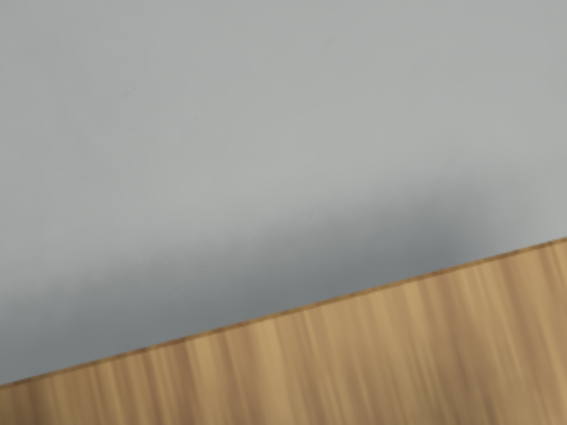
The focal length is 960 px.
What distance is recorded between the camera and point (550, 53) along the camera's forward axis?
1056mm

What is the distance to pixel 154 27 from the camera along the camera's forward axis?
1.088 m

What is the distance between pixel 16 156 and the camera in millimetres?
1067

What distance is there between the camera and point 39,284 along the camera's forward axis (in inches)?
40.83

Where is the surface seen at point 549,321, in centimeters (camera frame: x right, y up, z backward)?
(9.3, -3.8, -32.9)

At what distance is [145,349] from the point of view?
1.102 feet

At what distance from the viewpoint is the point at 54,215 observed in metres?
1.051

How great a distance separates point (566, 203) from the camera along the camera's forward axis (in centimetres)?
102.2

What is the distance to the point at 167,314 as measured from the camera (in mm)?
1023

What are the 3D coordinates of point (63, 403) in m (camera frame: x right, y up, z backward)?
(-0.076, -0.066, -0.333)

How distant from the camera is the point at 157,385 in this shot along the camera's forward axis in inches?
13.09
